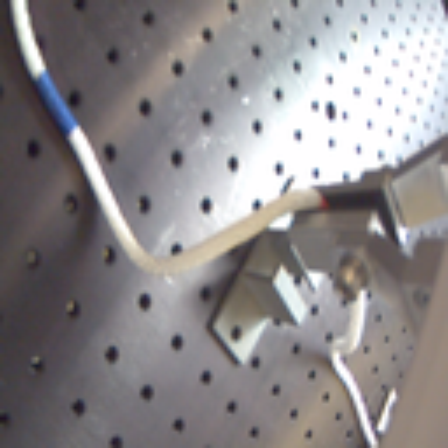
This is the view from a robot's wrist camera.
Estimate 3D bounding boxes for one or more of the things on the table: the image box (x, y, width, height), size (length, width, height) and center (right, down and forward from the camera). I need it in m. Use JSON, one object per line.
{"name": "metal bracket", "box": [214, 231, 94, 133], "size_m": [0.054, 0.031, 0.028], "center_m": [0.023, 0.032, 0.196]}

